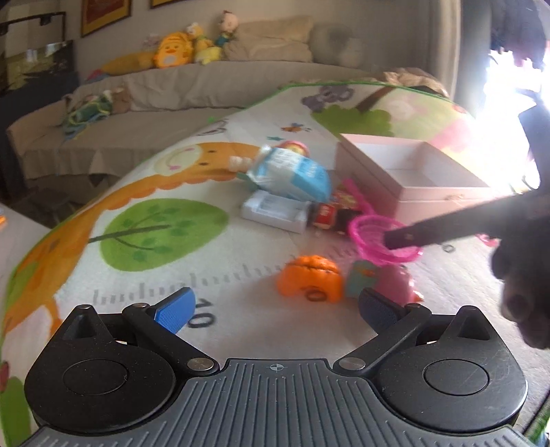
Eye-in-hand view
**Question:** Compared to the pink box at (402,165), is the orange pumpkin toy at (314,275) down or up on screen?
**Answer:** down

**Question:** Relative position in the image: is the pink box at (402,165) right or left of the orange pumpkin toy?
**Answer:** right

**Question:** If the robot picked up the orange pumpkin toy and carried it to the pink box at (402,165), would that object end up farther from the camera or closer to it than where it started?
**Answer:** farther

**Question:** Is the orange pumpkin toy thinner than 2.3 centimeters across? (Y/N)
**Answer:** N

